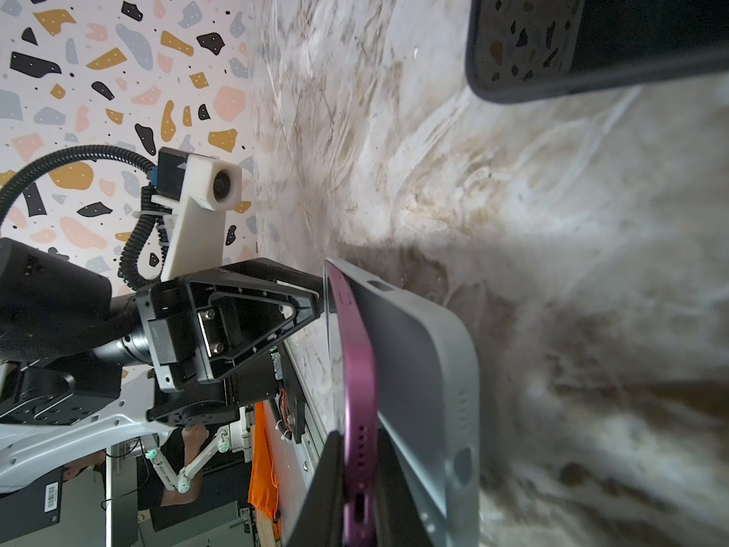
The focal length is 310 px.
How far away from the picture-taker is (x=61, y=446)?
32.6 cm

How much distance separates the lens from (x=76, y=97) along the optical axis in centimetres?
49.1

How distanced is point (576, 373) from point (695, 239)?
0.036m

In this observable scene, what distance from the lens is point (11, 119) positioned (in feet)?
1.537

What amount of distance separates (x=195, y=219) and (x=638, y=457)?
0.770 feet

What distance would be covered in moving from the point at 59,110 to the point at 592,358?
739 mm

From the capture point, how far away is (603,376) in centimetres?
7.1

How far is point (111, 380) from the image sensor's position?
252 millimetres

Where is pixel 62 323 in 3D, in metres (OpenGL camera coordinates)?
(-0.191, -0.029, -0.190)

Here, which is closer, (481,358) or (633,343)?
(633,343)

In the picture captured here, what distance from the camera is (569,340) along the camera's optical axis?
77 mm

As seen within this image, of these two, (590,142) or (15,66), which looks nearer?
(590,142)

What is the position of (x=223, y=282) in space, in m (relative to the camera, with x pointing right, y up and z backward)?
(-0.086, -0.005, -0.186)

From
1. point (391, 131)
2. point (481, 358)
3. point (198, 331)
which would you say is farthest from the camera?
point (198, 331)

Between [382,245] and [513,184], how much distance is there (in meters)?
0.079

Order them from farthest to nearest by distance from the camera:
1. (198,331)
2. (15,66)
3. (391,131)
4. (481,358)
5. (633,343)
1. (15,66)
2. (198,331)
3. (391,131)
4. (481,358)
5. (633,343)

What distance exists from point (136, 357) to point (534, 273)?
0.878ft

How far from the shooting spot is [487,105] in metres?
0.092

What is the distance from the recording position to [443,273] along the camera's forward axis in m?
0.117

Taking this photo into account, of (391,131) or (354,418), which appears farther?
(391,131)

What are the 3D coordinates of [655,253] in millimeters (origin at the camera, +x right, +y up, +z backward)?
(57, 4, -61)

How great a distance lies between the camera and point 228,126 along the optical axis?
0.592 m

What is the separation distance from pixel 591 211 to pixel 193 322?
0.657 feet

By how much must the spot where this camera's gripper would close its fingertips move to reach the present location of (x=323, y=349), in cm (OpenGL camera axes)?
(-3.4, -1.3, -17.5)

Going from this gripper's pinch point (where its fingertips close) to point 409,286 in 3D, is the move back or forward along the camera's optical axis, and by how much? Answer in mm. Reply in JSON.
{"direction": "forward", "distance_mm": 44}

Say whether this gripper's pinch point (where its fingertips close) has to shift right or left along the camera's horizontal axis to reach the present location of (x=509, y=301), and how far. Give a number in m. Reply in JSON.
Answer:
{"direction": "right", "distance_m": 0.046}

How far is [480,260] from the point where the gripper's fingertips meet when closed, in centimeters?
6.7
